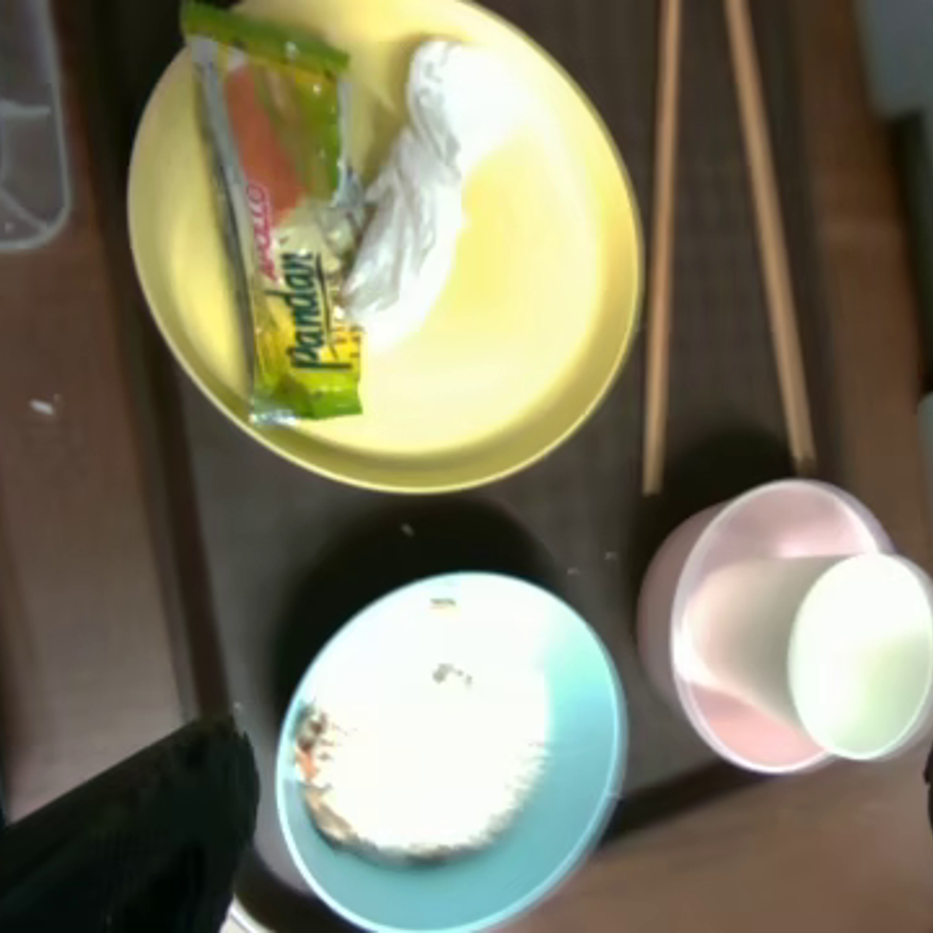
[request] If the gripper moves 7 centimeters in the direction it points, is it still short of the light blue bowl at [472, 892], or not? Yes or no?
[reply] yes
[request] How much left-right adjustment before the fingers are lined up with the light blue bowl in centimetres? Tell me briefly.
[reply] Probably 4.2 centimeters left.
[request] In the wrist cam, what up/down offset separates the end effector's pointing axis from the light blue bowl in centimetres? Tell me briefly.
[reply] 19.6 centimeters down in the wrist view.
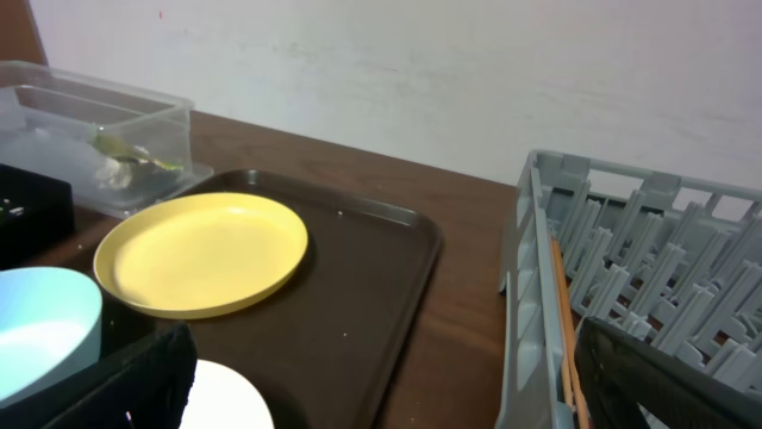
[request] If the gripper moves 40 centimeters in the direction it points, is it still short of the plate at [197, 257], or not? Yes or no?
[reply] no
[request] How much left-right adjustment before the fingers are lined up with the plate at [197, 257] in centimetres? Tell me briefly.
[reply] Probably 17.6 centimeters left.
